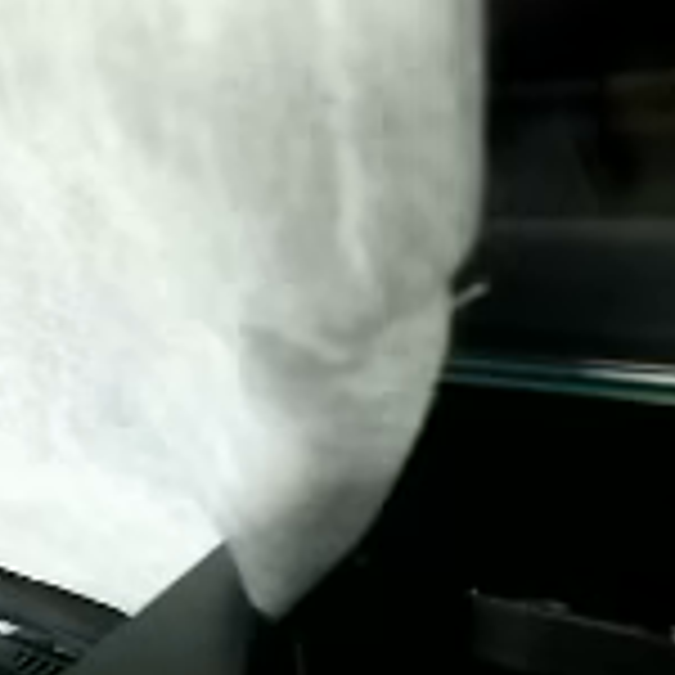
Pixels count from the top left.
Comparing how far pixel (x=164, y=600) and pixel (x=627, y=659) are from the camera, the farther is pixel (x=627, y=659).
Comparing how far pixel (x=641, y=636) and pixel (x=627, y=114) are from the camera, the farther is pixel (x=641, y=636).
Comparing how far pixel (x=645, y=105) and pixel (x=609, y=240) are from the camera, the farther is pixel (x=609, y=240).
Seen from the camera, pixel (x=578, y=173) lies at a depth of 0.139 m.
